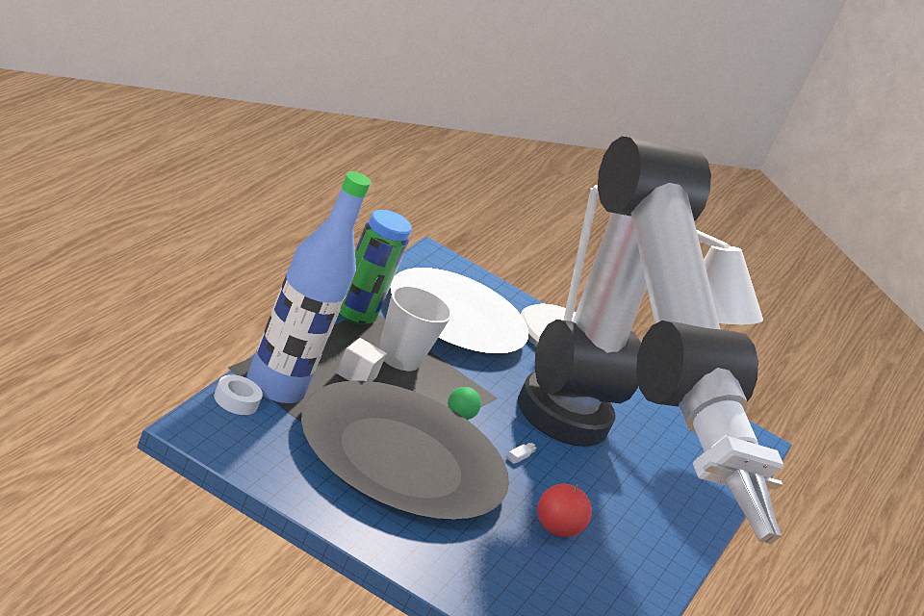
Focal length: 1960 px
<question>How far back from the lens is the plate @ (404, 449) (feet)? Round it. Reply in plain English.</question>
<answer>Depth: 8 feet.</answer>
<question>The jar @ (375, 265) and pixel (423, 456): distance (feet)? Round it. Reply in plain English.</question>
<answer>They're about 1 foot apart.</answer>
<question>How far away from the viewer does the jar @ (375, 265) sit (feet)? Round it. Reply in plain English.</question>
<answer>8 feet.</answer>
